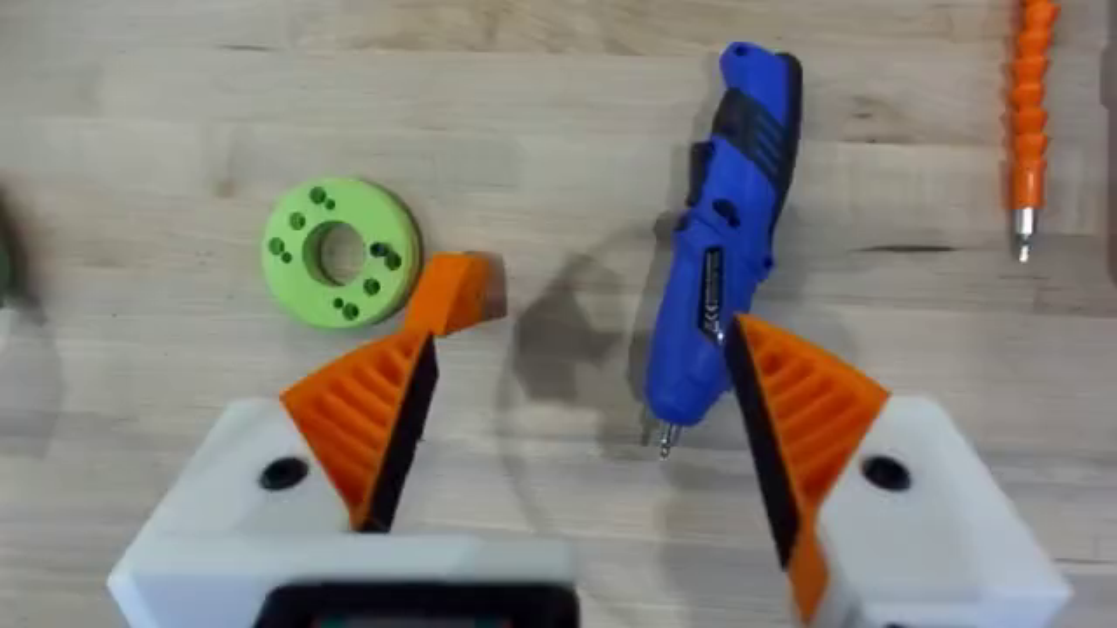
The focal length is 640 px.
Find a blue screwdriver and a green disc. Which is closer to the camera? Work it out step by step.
Blue screwdriver: pixel (742, 163), depth ≈ 32.8 cm
Green disc: pixel (327, 201), depth ≈ 36.6 cm
Comparison: 32.8 < 36.6
Closer to the camera: blue screwdriver
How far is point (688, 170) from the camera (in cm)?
36.7
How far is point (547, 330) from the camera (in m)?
0.38
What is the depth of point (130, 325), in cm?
39.9
